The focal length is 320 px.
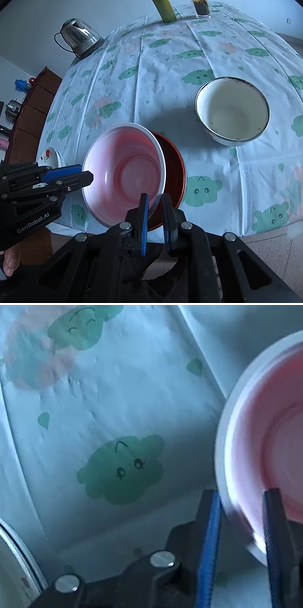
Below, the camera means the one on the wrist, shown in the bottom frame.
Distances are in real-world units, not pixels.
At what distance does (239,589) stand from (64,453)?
0.16m

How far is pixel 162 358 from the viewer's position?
0.722ft

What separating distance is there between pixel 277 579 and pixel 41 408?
0.22 metres

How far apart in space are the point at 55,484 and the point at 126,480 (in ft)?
0.19

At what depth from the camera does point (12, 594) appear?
236 mm

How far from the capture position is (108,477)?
224mm

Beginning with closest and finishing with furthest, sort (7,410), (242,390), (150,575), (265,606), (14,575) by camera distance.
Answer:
(150,575), (242,390), (265,606), (14,575), (7,410)

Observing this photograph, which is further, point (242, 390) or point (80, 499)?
point (80, 499)

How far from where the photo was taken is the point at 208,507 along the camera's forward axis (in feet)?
0.36

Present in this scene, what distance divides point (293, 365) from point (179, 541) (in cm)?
9.5

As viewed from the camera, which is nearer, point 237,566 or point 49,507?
point 237,566

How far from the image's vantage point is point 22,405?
24.6 cm

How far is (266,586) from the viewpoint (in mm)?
194

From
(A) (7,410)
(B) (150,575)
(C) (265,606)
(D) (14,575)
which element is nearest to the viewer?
(B) (150,575)

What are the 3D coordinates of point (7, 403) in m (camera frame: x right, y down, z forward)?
(-0.128, -0.041, 0.251)

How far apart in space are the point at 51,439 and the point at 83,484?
43 mm

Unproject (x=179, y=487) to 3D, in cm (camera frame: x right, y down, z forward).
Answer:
(1.8, 2.1, 21.1)

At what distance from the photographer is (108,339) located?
0.23m

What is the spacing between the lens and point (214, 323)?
0.21m

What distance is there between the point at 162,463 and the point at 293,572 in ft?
0.49

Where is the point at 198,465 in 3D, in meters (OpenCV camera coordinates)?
(0.031, 0.006, 0.209)

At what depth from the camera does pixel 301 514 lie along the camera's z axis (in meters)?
0.16

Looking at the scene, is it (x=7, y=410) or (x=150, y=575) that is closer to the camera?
(x=150, y=575)
